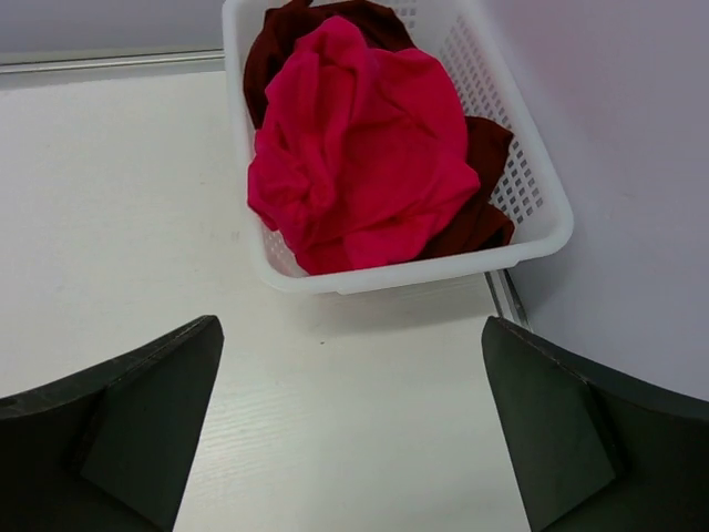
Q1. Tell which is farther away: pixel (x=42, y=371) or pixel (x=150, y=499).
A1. pixel (x=42, y=371)

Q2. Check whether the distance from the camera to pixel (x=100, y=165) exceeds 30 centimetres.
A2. Yep.

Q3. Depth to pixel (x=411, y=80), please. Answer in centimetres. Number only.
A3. 49.1

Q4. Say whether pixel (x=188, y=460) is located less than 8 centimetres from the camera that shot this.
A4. Nope.

